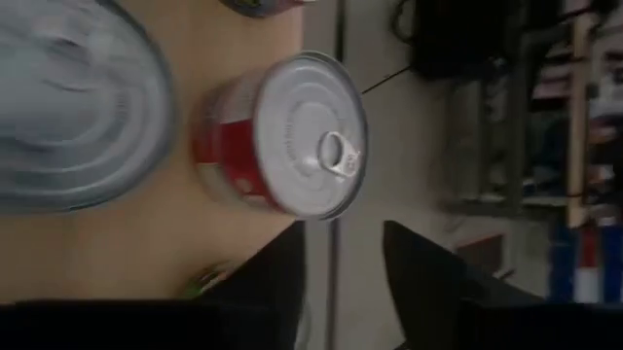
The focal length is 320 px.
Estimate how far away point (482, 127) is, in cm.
239.4
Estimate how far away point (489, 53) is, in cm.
171.8
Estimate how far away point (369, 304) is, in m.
1.743
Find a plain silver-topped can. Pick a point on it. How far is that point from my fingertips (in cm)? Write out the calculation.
Where the fingertips would meet: at (344, 230), depth: about 10.9 cm
Plain silver-topped can: at (279, 137), depth: about 14.5 cm
Ahead = object depth - fingertip depth = 14.5 - 10.9 = 3.6 cm
Right of the fingertips: about -2.6 cm
Down from the fingertips: about -3.6 cm
Straight-line distance = sqrt(ahead^2 + right^2 + down^2) = sqrt(3.6^2 + (-2.6)^2 + (-3.6)^2) = 5.7 cm
